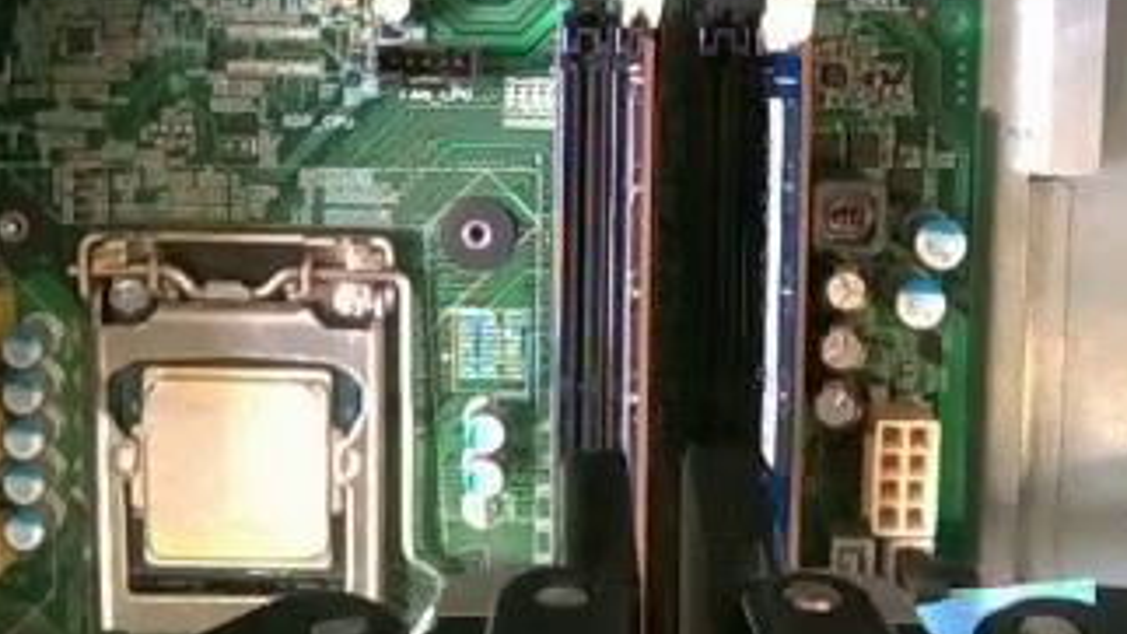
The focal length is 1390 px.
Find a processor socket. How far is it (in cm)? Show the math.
Location: (257, 401)
Edge pixels: (97, 437), (408, 422)
Apparent span = sqrt((408 - 97)^2 + (437 - 422)^2) = 311 px
True span ≈ 5.0 cm
Depth = focal length * true span / apparent span = 1390 * 5.0 / 311 = 22.3 cm
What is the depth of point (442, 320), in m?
0.224
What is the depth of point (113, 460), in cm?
22.2
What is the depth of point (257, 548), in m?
0.223
